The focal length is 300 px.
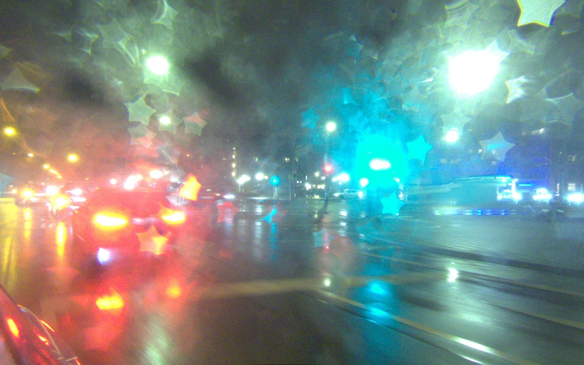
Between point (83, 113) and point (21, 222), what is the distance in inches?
1951

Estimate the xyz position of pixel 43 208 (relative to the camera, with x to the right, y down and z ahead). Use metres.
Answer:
(-17.70, 1.90, 22.05)

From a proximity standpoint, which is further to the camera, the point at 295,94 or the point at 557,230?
the point at 557,230

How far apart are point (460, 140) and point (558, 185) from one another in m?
27.4

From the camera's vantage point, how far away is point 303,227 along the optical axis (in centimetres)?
1241

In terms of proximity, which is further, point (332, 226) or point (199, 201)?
point (199, 201)

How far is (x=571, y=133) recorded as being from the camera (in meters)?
74.3

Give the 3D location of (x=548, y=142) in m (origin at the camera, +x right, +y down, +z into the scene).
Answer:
(66.78, -9.61, 77.49)

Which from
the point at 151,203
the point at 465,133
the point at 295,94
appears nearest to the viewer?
the point at 295,94

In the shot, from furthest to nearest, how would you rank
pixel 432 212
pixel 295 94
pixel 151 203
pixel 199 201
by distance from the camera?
1. pixel 199 201
2. pixel 432 212
3. pixel 151 203
4. pixel 295 94

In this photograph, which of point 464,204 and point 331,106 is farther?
point 464,204

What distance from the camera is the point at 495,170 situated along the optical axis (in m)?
78.0

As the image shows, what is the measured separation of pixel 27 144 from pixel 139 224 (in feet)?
284

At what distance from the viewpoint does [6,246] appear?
7502 mm

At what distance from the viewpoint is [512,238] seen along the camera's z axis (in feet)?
29.0

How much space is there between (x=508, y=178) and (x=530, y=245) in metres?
75.4

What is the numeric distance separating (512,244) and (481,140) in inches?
3264

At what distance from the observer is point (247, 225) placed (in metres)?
12.3

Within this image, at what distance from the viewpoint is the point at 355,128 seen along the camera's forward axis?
2384 inches

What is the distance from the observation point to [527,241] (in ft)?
26.6

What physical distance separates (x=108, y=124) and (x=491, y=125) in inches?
3418

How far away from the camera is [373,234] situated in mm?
10683

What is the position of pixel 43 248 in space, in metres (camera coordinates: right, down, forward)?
(-5.77, 1.53, 7.16)
